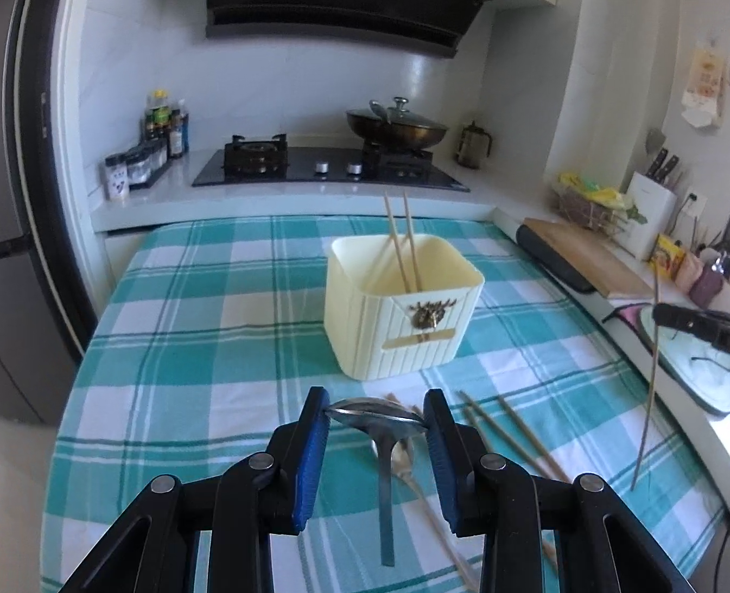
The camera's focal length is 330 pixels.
**I want to know how far pixel 115,227 is from the camera. Measure in centimeters. Number only.**
61.4

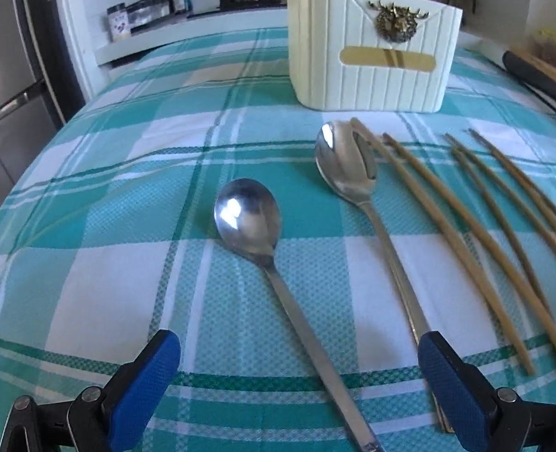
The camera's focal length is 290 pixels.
**I want to know how far pixel 308,252 is from the camera. Measure in centimeters. Number only.**
15.3

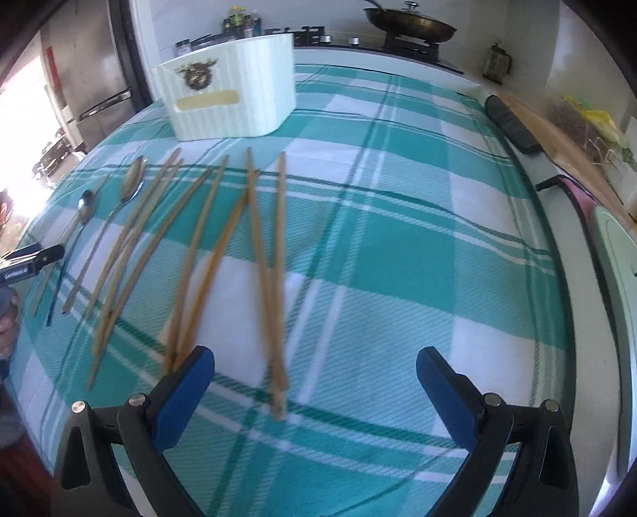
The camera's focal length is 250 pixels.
**I want to know how far pixel 147,381 is from the camera. Measure in centimeters. Number only.**
11.9

